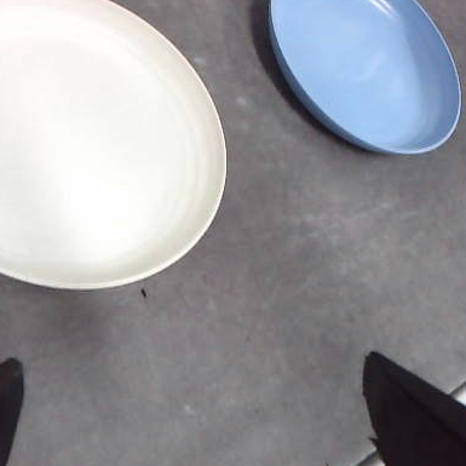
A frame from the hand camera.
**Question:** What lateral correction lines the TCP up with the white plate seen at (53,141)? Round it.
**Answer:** 9 cm to the left

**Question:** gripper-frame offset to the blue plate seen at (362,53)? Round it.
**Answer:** 15 cm to the right / 5 cm up / 42 cm forward

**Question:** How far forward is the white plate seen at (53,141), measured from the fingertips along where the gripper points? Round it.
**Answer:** 24 cm

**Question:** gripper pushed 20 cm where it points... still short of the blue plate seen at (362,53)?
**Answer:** Yes

